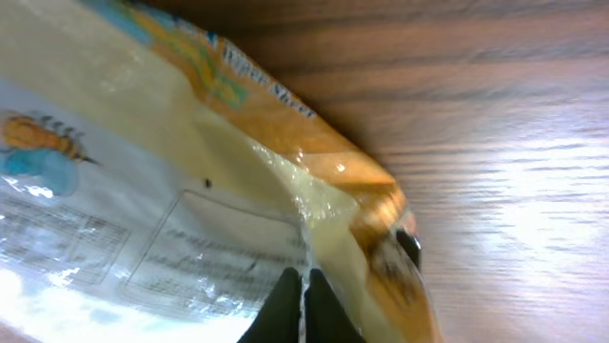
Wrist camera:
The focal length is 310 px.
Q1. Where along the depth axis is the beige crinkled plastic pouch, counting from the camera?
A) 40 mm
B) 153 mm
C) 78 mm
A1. C

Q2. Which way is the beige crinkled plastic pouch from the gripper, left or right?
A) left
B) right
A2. A

